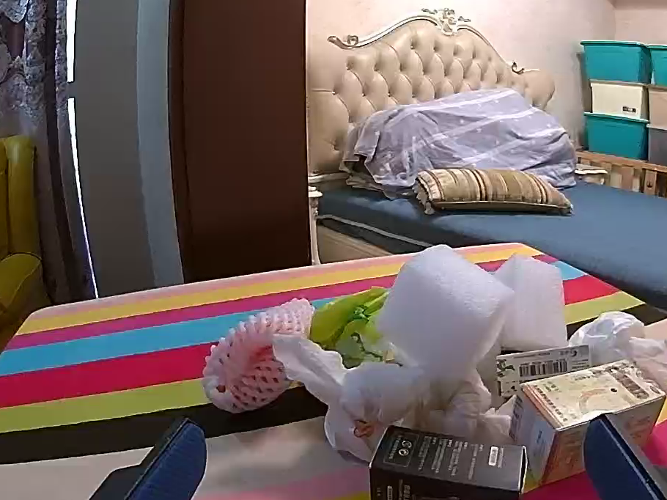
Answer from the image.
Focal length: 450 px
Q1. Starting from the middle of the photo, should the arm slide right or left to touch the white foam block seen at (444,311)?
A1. Right

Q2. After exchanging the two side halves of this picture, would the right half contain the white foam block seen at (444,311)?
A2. No

